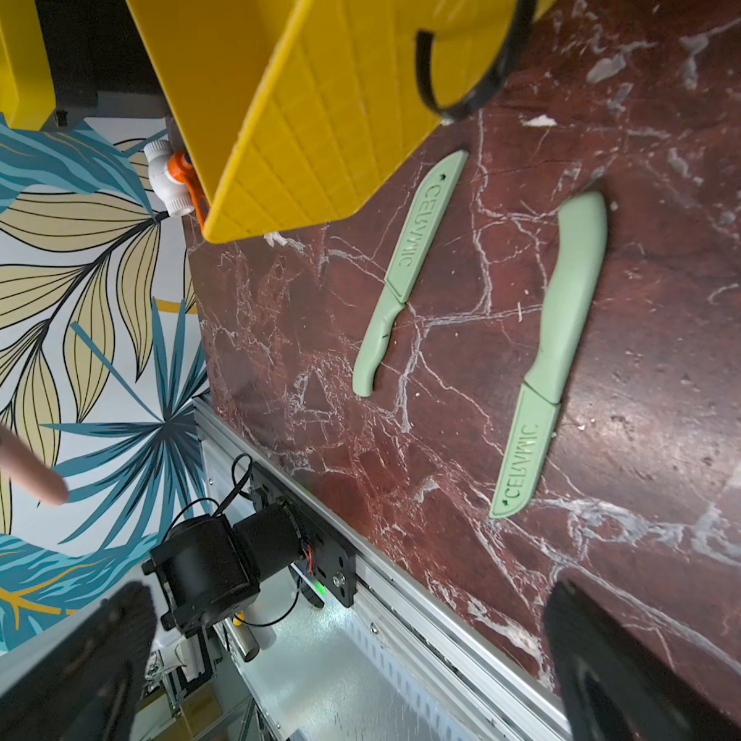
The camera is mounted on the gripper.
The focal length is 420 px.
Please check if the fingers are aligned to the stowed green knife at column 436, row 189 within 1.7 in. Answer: No.
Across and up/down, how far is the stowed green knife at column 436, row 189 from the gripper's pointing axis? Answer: Right: 4.7 cm; up: 6.6 cm.
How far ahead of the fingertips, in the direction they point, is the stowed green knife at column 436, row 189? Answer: 17.8 cm.
